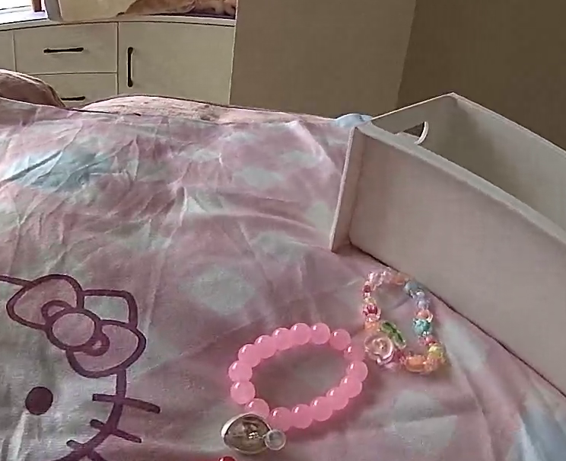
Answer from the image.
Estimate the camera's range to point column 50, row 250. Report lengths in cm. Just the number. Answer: 26.0
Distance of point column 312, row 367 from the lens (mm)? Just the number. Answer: 240
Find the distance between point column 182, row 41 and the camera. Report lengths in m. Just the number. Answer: 1.289
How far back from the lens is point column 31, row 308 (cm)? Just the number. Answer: 21.8
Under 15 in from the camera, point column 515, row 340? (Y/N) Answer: Y
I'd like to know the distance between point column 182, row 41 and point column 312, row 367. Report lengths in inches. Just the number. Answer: 49.7
